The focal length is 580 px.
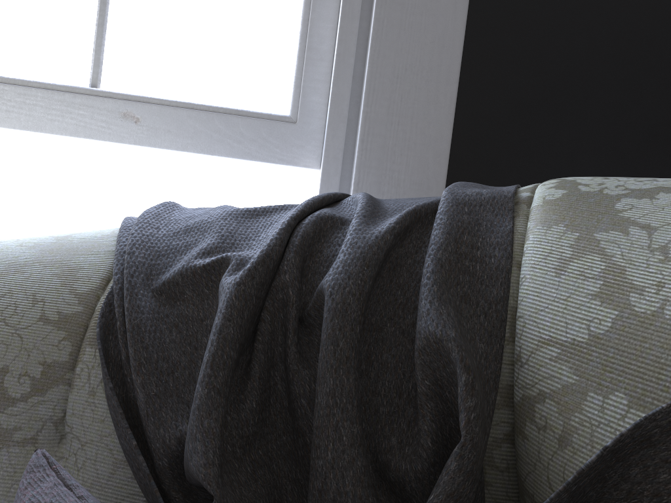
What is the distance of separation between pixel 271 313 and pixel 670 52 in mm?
1220

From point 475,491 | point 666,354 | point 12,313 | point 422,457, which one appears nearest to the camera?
point 666,354

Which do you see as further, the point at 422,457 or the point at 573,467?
the point at 422,457

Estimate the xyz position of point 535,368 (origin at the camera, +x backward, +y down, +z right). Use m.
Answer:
(-0.42, 0.08, 0.14)

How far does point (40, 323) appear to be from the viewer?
22.0 inches

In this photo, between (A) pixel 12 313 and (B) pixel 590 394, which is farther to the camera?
(A) pixel 12 313

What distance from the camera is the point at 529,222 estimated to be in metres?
0.50

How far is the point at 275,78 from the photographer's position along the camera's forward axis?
1192 mm

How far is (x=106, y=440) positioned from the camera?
503 mm

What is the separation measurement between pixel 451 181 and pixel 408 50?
0.30 meters

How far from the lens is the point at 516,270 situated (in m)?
0.49

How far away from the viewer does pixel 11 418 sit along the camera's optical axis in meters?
0.52

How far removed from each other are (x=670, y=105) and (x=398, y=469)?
1.21 meters

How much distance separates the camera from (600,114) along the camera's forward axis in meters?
1.27

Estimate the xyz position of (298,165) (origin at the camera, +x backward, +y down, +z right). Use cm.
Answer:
(-118, -20, -7)

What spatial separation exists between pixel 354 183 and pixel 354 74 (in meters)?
0.22

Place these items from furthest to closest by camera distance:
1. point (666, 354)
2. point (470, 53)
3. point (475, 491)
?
point (470, 53)
point (475, 491)
point (666, 354)

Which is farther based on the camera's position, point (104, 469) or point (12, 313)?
point (12, 313)

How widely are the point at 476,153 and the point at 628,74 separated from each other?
0.38 m

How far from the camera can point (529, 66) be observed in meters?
1.26

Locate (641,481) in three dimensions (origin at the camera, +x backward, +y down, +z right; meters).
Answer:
(-0.34, 0.13, 0.18)

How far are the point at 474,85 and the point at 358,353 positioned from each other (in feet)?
3.15

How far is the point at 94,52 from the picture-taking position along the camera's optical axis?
116 cm
